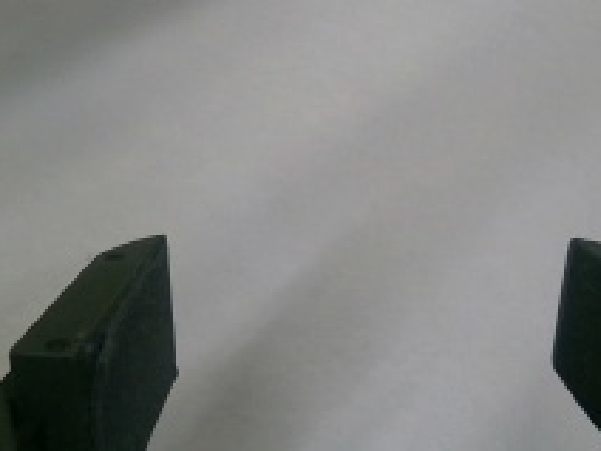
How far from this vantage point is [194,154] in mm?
168

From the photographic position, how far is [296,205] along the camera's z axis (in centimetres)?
16.7

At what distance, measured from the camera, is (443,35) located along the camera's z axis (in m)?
0.214

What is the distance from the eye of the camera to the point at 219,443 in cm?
13.1

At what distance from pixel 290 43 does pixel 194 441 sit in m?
0.124

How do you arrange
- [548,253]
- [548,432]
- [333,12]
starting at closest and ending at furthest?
[548,432] < [548,253] < [333,12]

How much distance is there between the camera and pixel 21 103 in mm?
165

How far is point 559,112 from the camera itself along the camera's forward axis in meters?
0.206

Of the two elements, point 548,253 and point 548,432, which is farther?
point 548,253

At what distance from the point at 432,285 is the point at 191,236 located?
0.064 m

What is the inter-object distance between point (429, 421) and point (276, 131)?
0.292ft

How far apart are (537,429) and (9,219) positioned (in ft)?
0.451

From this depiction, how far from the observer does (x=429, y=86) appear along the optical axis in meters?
0.200

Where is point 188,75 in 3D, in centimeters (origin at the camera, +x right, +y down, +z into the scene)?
(-3.2, -4.3, 18.1)

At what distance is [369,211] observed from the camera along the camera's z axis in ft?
0.560

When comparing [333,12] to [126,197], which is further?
[333,12]

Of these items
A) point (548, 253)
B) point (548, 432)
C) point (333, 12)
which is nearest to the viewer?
point (548, 432)

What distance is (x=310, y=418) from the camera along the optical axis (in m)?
0.138

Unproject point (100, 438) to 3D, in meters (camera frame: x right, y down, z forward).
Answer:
(-0.023, 0.024, 0.068)

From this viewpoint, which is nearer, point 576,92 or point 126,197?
point 126,197

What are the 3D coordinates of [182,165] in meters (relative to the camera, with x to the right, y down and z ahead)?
(-0.031, -0.016, 0.165)

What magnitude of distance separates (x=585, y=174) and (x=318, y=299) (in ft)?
0.327

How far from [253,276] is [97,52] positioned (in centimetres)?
8.1
